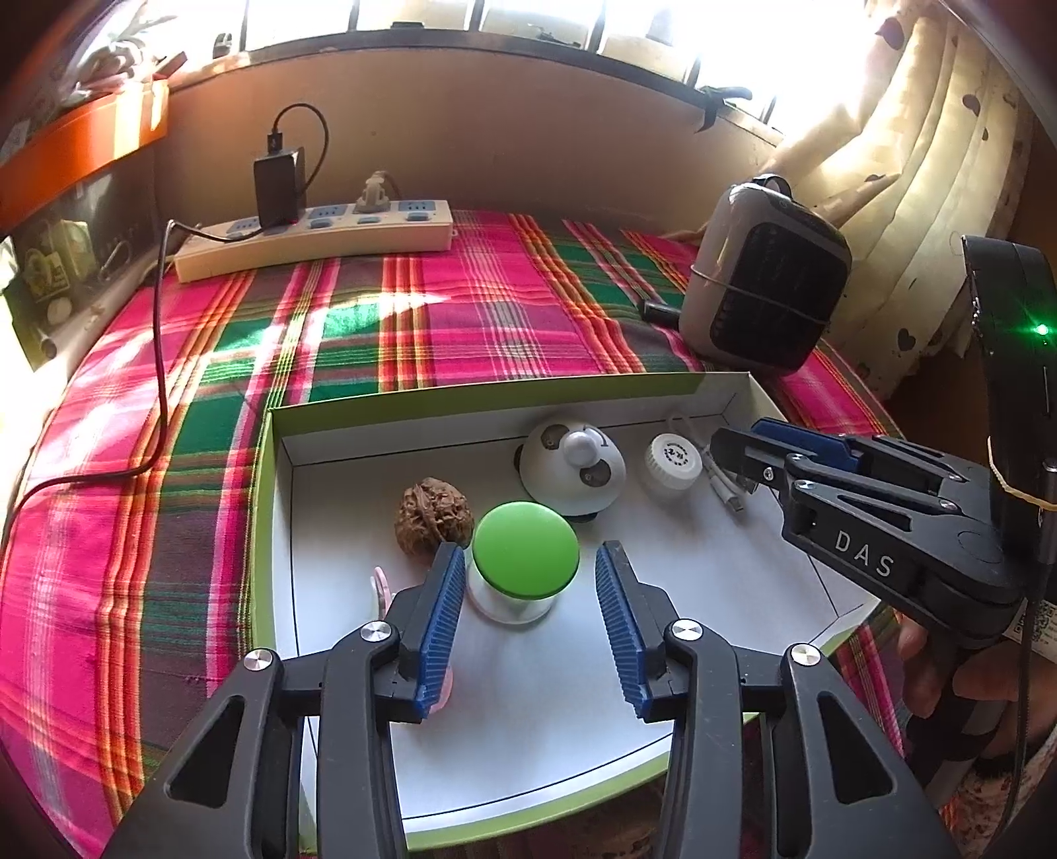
1. Could you estimate the x, y, z coordinates of the cream power strip relative to the camera? I'd like them in cm, and the axes are x right, y forward, z up.
[-9.2, 28.1, 17.9]
2. x, y, z in cm of the walnut relative to the camera (x right, y forward, z up)?
[-3.1, 13.0, -2.1]
